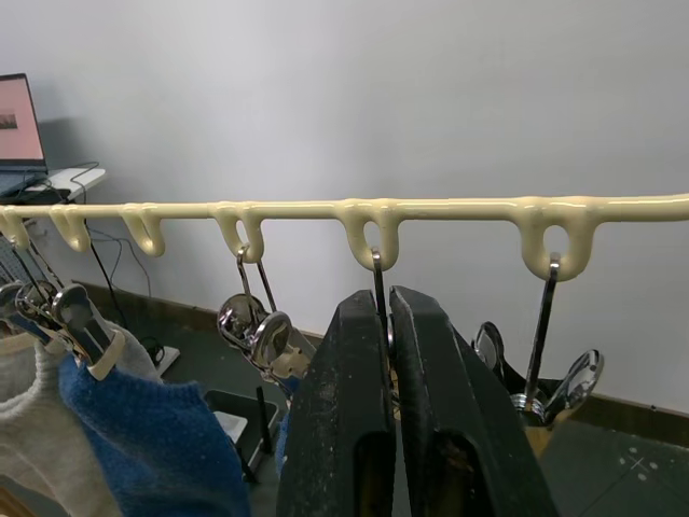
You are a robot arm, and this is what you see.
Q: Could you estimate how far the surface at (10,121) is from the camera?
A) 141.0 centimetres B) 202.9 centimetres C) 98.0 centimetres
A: C)
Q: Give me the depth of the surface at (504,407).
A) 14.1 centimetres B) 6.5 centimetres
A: B)
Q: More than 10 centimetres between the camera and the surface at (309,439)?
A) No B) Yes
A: A)
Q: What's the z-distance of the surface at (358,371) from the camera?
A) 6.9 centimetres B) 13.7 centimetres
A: A)
